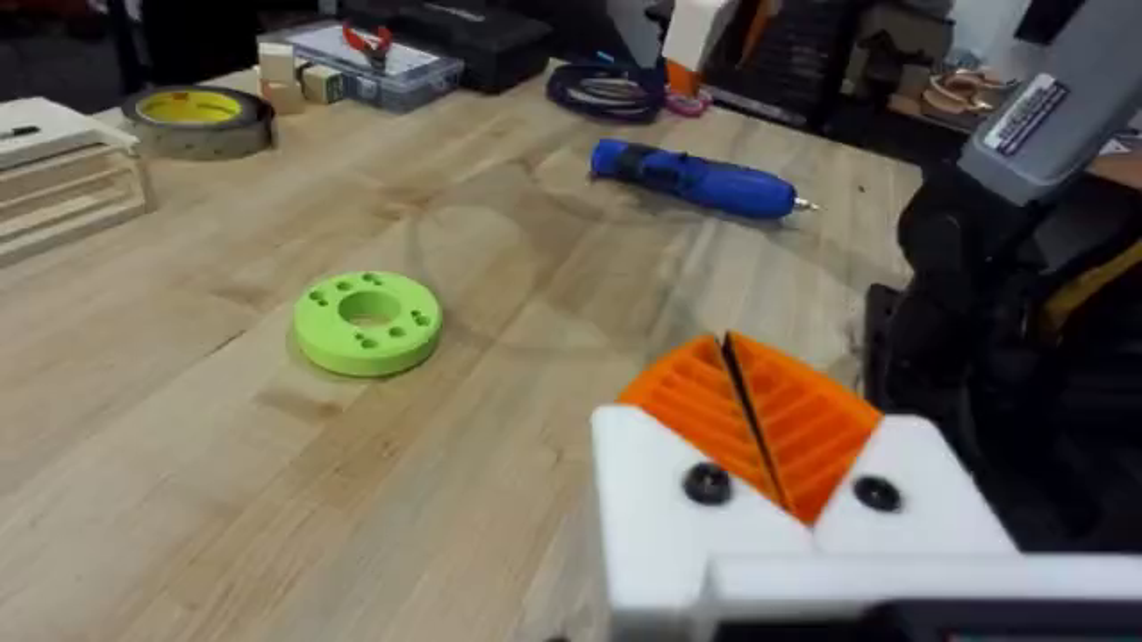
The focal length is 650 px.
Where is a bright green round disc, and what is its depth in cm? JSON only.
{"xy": [366, 314], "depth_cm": 42.2}
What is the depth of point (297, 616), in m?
0.271
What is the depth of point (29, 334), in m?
0.368
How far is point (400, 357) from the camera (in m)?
0.384
